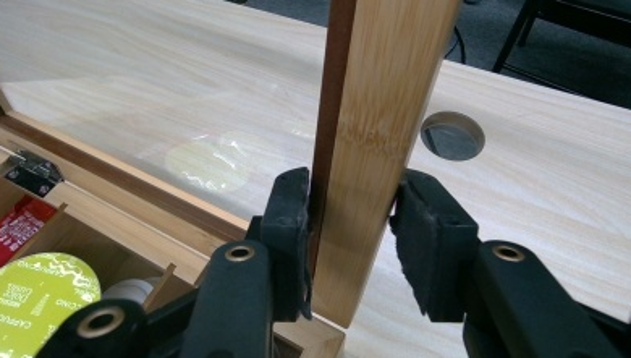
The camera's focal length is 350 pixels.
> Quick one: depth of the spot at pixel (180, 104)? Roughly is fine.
12 in
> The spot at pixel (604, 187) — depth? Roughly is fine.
10 in
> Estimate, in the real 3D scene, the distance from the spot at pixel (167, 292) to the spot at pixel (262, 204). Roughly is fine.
4 in
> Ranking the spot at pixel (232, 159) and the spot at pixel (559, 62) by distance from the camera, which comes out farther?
the spot at pixel (559, 62)
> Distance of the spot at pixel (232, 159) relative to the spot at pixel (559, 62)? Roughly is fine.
53 in
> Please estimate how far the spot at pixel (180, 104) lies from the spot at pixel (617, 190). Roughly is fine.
14 in
